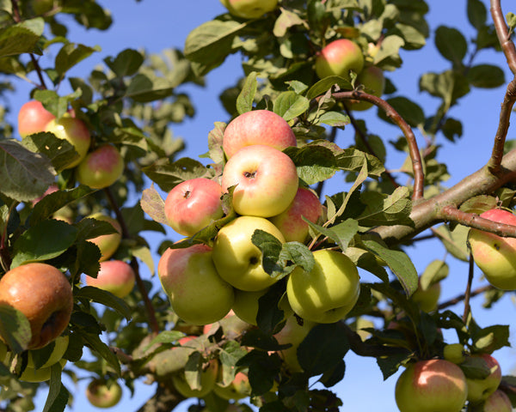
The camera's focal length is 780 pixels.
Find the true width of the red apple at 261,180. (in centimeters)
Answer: 6.3 centimeters.
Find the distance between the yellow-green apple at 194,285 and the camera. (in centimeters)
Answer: 65.1 centimeters.
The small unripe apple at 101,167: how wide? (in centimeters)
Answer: 6.5 centimeters.
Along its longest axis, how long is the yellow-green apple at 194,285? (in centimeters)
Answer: 7.3 centimeters.
